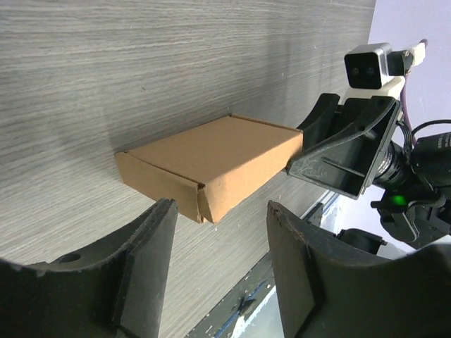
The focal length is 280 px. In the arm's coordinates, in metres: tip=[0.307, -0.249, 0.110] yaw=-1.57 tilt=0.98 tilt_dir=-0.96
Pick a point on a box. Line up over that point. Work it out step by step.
Box: at (207, 167)
Going straight down, the gripper lands at: (192, 193)
Offset right in the image ≈ 0.021 m
Offset up in the image ≈ 0.008 m
Image right, in the arm's axes = (cos(yaw), sin(yaw)) = (cos(-1.57), sin(-1.57)) = (0.001, -1.000)
Image up, in the arm's axes = (-sin(yaw), cos(yaw)) = (1.000, 0.001)
Move = offset right × image right + offset up × image up = 0.021 × (0.001, -1.000) + 0.008 × (1.000, 0.001) = (0.008, -0.021) m
Target = tip + move = (0.307, -0.249) + (0.008, -0.021) = (0.315, -0.270) m
Length of the move = √(0.008² + (-0.021)²) = 0.022 m
Lined up before the move (within 0.02 m)? 0.022 ≥ 0.02, so no
